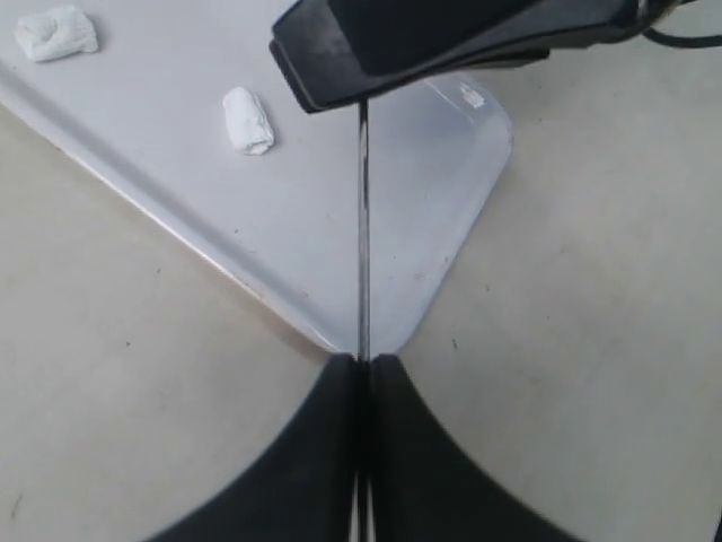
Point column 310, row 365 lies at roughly 8.9 in from the camera.
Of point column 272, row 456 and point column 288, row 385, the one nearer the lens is point column 272, row 456.
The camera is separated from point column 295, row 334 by 9.0 in.
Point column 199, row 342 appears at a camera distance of 8.3 in.
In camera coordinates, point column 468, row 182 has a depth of 12.0 in.
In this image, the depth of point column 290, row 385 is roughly 8.6 in.
